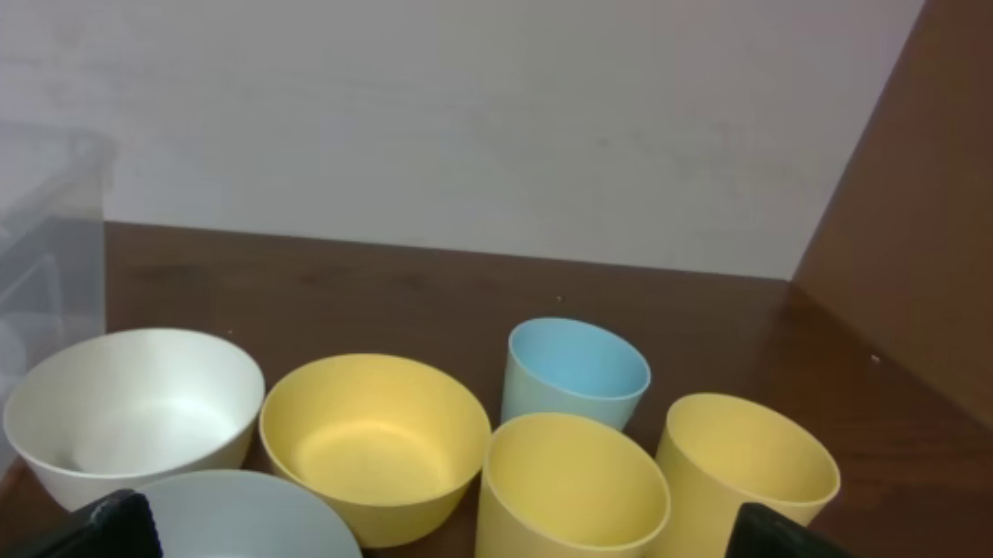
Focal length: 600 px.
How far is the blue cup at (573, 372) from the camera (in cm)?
32.1
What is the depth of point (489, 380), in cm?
43.5
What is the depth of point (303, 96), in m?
0.53
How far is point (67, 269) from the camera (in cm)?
33.1
